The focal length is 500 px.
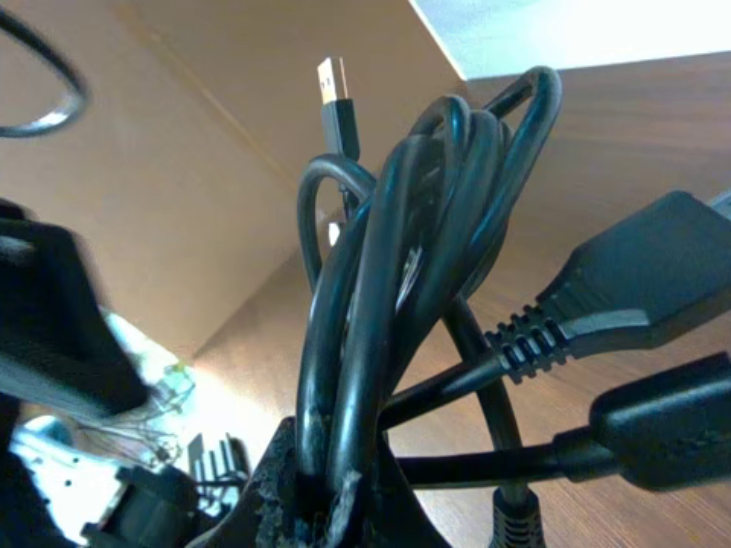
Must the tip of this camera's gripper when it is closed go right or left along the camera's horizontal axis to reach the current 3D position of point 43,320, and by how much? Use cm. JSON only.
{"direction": "left", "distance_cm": 7.4}

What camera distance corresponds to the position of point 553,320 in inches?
3.71

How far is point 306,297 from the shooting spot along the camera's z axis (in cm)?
83.0

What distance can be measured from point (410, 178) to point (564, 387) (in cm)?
37.9

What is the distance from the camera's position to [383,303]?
3.13 inches

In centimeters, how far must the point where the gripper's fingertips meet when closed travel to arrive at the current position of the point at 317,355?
2.3

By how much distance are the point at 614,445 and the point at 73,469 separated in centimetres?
43.7

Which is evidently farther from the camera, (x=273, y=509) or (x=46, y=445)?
(x=46, y=445)

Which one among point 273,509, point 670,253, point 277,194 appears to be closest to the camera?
point 273,509

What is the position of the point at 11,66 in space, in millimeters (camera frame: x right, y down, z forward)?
(-543, -319, 724)

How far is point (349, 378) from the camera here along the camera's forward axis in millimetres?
77

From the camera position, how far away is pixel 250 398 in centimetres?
73.0

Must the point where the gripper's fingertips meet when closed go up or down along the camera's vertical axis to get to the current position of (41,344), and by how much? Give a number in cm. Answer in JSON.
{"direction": "up", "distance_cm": 1.9}

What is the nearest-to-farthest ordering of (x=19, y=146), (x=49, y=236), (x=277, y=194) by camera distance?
(x=49, y=236)
(x=19, y=146)
(x=277, y=194)

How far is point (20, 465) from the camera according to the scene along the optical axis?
0.515 ft

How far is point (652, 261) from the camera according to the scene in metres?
0.094

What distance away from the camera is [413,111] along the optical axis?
3.381 ft

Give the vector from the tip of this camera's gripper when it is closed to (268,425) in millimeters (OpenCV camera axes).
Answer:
(-124, 166, 556)

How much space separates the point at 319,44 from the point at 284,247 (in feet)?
1.277

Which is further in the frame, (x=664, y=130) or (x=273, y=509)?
(x=664, y=130)

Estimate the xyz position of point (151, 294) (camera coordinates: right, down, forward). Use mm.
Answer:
(-401, 39, 908)

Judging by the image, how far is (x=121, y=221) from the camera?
0.851 meters

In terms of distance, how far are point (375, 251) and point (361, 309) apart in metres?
0.010

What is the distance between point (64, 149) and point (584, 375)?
0.821 meters

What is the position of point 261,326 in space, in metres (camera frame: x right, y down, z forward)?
(-0.186, 0.093, 0.872)

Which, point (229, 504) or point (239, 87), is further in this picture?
point (239, 87)

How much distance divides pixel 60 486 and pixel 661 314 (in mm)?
453
